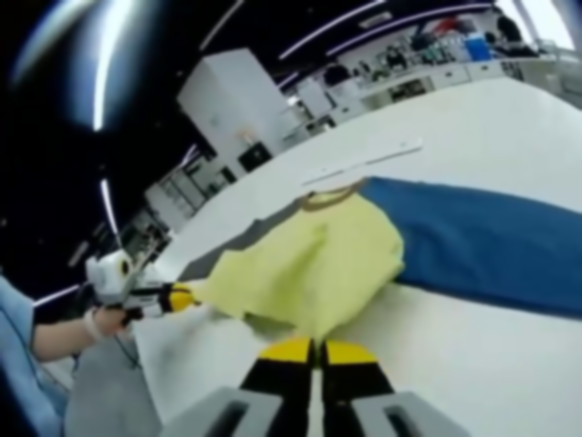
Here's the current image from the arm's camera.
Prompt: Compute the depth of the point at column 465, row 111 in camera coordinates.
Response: I'd estimate 33.9 centimeters.

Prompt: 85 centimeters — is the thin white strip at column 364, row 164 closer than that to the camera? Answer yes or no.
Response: Yes.

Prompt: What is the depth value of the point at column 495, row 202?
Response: About 14.2 centimeters.

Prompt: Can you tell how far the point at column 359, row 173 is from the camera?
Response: Roughly 39.1 centimeters.

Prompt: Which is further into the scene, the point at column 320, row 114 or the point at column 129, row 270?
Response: The point at column 320, row 114 is farther.

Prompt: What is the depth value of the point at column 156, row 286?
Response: Roughly 30.4 centimeters from the viewpoint.

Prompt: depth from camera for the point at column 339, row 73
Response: Around 328.4 centimeters.

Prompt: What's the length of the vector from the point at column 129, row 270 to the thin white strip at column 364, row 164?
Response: About 47.6 centimeters.

